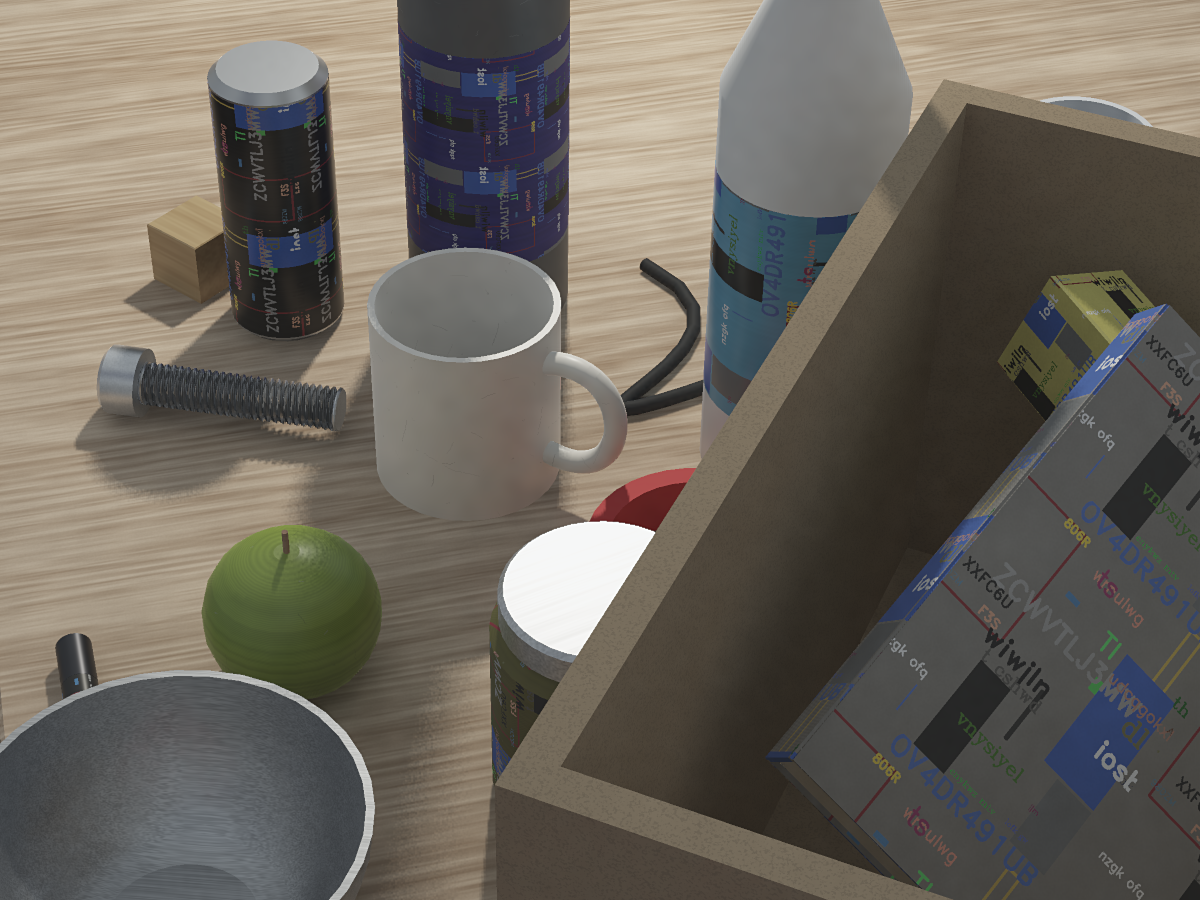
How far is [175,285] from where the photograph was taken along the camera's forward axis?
1121 mm

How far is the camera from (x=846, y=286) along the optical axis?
2.489 ft

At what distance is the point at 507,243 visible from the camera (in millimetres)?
1066

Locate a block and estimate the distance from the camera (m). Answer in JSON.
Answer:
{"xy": [190, 249], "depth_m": 1.098}

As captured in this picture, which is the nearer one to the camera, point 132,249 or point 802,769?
point 802,769

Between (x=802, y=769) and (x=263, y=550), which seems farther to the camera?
(x=263, y=550)

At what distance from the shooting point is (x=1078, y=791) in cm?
73.3

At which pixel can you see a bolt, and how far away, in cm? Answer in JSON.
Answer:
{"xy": [211, 392], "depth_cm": 103.1}

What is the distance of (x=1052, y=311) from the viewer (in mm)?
829

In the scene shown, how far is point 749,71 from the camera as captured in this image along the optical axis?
2.948 feet

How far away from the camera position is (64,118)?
124.2 centimetres

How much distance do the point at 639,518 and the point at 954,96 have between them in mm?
236

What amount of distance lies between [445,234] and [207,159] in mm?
205

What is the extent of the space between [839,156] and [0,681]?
1.269ft

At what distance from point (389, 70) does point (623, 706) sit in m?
0.716

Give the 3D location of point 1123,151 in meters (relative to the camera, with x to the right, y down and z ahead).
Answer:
(0.186, -0.106, 0.833)

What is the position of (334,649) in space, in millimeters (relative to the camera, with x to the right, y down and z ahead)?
(-100, 75, 883)

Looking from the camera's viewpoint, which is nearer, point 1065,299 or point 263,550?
point 1065,299

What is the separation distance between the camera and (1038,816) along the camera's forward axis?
728 millimetres
